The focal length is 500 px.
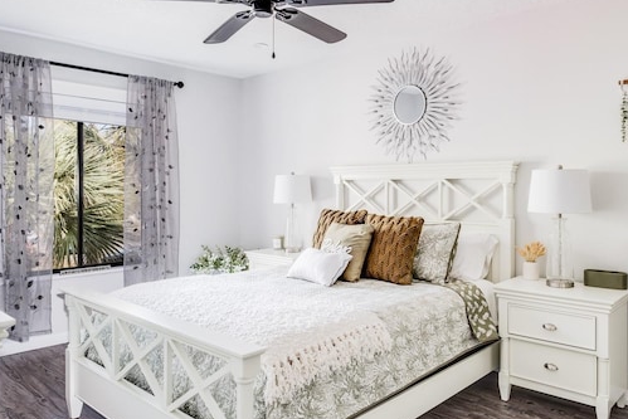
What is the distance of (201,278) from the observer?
11.6 ft

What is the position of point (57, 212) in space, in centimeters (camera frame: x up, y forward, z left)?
(-2, 483, 238)

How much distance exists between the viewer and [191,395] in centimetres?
216

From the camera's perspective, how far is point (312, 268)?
11.0ft

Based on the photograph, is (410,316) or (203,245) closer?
(410,316)

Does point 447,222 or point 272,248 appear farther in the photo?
point 272,248

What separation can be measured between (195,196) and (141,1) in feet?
7.83

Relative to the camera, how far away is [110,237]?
5.07m

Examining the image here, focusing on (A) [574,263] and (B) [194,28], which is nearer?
(A) [574,263]

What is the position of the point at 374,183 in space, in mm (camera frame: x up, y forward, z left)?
(234, 4374, -536)

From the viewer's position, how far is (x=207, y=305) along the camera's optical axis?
2.76 meters

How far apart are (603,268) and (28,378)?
400cm

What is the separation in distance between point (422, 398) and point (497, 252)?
131 centimetres

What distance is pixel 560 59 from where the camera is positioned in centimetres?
326

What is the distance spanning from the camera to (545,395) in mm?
3190

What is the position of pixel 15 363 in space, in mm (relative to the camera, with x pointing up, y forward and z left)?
(-1169, 4032, 2271)

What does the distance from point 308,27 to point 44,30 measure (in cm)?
256

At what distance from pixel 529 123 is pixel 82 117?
3806 mm

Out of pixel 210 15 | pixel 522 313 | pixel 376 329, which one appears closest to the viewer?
pixel 376 329

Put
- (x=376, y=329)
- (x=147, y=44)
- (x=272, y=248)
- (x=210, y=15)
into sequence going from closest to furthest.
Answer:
(x=376, y=329), (x=210, y=15), (x=147, y=44), (x=272, y=248)

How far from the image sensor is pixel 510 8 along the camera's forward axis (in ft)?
11.0

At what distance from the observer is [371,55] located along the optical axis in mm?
4364

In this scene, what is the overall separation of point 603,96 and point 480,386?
6.86 feet
